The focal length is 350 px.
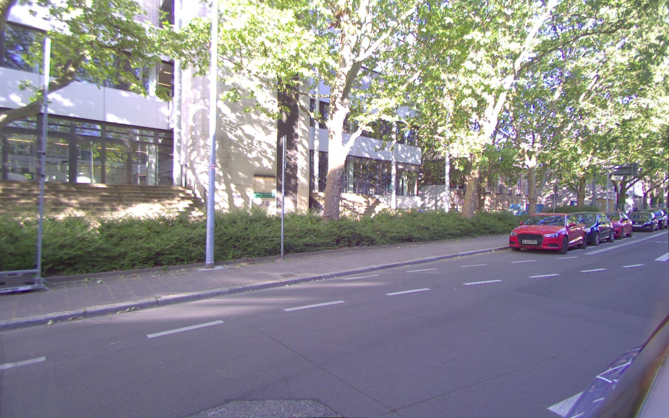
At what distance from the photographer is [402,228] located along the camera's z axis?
13.1 meters

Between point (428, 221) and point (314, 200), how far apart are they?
26.7 feet

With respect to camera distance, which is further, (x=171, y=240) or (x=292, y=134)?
(x=292, y=134)

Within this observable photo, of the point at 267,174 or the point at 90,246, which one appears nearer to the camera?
the point at 90,246

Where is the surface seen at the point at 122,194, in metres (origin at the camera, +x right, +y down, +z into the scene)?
(-8.27, -0.38, 13.80)

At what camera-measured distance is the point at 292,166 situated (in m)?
19.2

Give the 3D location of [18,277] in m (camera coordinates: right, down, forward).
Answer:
(-5.04, 1.12, 5.60)

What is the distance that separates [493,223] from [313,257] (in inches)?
460

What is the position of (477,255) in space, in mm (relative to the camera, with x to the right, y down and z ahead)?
(4847, 1610, 11380)

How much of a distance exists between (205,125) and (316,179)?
24.3 feet

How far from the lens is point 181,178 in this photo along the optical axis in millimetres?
17184

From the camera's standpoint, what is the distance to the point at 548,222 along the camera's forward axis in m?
12.8

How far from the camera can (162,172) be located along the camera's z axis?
70.2 ft

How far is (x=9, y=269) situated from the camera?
19.7 feet

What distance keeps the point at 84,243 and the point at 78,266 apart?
489mm

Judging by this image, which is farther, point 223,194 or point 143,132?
point 143,132

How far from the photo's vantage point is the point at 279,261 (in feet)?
29.0

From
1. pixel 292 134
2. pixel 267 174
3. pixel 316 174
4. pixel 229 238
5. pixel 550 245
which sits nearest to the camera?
pixel 229 238

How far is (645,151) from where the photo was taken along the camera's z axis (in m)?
32.9

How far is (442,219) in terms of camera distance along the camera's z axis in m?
15.9

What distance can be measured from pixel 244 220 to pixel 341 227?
3085 millimetres

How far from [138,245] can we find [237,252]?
7.31ft

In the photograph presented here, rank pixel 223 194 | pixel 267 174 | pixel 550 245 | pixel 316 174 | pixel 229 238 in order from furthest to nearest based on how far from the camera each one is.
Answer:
pixel 316 174, pixel 267 174, pixel 223 194, pixel 550 245, pixel 229 238
